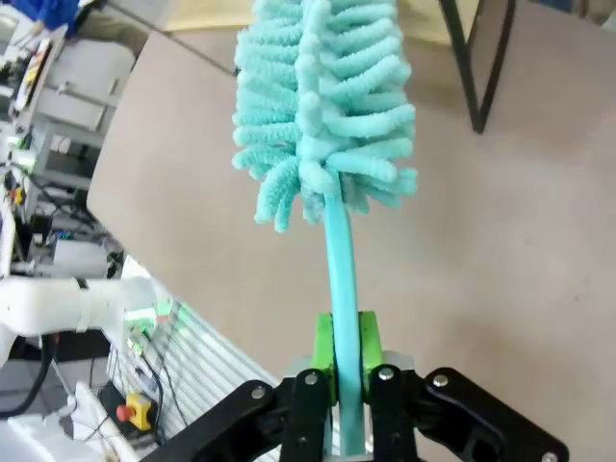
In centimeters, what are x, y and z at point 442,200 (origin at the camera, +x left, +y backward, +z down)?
(-15.1, -35.2, -4.2)

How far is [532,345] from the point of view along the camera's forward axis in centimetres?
28.9

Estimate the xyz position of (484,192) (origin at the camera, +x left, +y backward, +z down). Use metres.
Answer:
(-0.191, -0.328, -0.050)

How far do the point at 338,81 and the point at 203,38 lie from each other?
0.603 metres

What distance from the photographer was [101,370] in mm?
2020

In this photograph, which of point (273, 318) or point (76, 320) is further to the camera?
point (76, 320)

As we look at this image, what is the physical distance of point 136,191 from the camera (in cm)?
64.1

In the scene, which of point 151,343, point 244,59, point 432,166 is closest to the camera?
point 244,59

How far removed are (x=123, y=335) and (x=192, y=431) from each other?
0.757m

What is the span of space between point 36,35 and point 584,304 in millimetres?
2526

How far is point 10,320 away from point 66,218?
1.621 m

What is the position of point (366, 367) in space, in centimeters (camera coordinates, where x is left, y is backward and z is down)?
(-2.3, -11.5, 4.4)

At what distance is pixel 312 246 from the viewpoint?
16.87 inches

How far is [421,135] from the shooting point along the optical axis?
36.7 centimetres

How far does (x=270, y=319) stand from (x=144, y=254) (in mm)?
304

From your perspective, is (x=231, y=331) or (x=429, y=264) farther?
(x=231, y=331)

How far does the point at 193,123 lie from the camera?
565mm

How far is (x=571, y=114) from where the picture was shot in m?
0.276

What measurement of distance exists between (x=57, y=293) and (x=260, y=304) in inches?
16.95

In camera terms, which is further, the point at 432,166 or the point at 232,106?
the point at 232,106

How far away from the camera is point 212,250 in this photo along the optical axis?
515mm

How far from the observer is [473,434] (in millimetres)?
82

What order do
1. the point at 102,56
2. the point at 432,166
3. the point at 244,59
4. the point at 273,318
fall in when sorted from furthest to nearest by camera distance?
the point at 102,56
the point at 273,318
the point at 432,166
the point at 244,59
